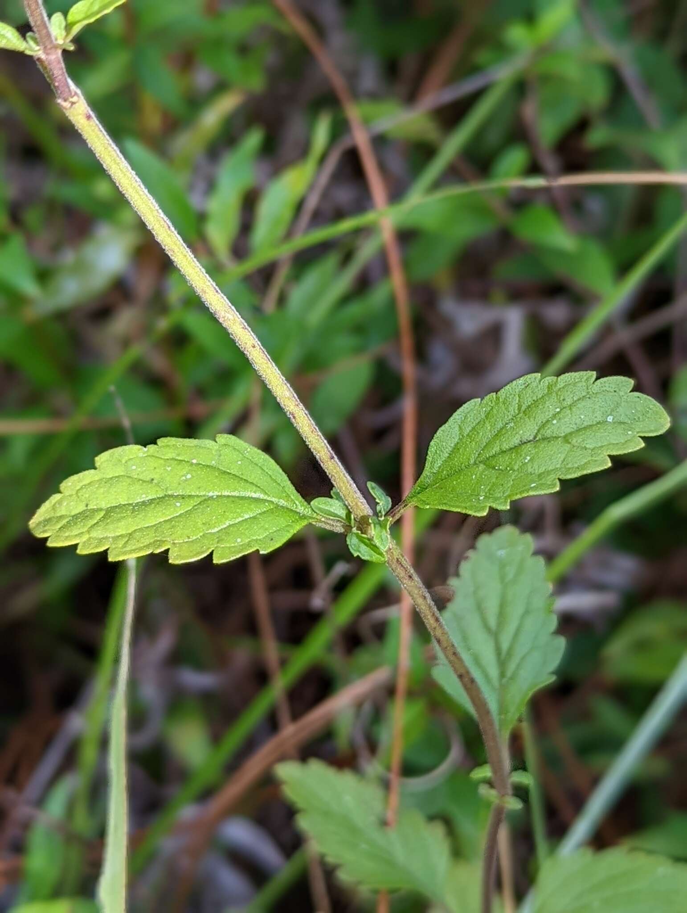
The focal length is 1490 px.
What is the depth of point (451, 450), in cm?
22.0
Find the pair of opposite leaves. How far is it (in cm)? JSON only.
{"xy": [271, 508], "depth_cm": 21.6}
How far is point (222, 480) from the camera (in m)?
0.217
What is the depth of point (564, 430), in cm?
21.4
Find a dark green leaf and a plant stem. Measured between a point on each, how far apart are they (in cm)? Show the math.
Dark green leaf: pixel (533, 440), depth ≈ 21.5 cm
Plant stem: pixel (261, 364), depth ≈ 20.4 cm
Gap in the image plane ≈ 4.0 cm
Depth gap = 21.5 - 20.4 = 1.1 cm
Distance = √(gap in the image plane² + depth gap²) = √(4.0² + 1.1²) = 4.1 cm
